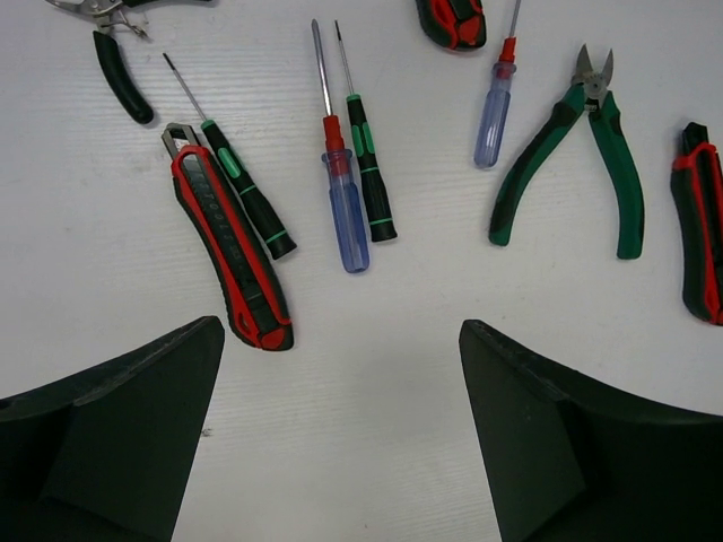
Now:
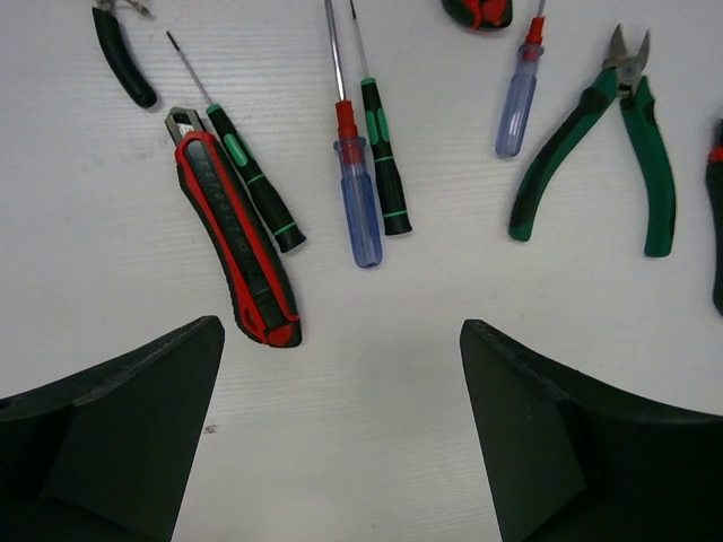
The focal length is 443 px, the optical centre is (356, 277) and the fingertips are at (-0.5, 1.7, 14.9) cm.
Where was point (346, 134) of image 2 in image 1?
[333, 147]
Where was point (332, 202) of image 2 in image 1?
[321, 211]
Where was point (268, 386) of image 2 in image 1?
[261, 389]
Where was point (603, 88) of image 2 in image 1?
[572, 103]
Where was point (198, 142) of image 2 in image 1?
[193, 156]
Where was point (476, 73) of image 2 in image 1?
[454, 90]
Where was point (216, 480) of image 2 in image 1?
[211, 483]
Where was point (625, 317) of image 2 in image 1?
[601, 317]
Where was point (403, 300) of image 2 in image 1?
[391, 304]
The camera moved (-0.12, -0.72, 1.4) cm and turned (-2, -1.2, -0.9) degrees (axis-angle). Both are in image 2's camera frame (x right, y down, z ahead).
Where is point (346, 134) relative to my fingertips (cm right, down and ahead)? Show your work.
In image 1: (333, 147)
Lens distortion: small
With the camera's turn undone = (333, 147) rotated by (2, 1.2, 0.9) degrees = (344, 130)
Shift in y = 130 - 134 = -4 px, too small to triangulate
Estimated depth: about 26.7 cm
Right of the camera = (x - centre x) * depth / focal length = (346 - 356) * 26.7 / 443 = -0.6 cm
Down from the camera = (y - centre y) * depth / focal length = (134 - 277) * 26.7 / 443 = -8.6 cm
Offset = (right, down, depth) - fingertips = (-0.6, -8.6, 26.7) - (-0.5, 1.7, 14.9) = (-0.1, -10.3, 11.8) cm
Between the fingers? no
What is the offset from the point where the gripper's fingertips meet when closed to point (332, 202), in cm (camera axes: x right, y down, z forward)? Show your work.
In image 1: (321, 211)
Lens distortion: small
With the camera's turn undone = (321, 211) rotated by (2, 1.2, 0.9) degrees = (331, 195)
Shift in y = 195 - 202 = -7 px, too small to triangulate
Estimated depth: about 28.5 cm
Right of the camera = (x - centre x) * depth / focal length = (332 - 356) * 28.5 / 443 = -1.5 cm
Down from the camera = (y - centre y) * depth / focal length = (202 - 277) * 28.5 / 443 = -4.8 cm
Offset = (right, down, depth) - fingertips = (-1.5, -4.8, 28.5) - (-0.5, 1.7, 14.9) = (-1.0, -6.5, 13.6) cm
Between the fingers? no
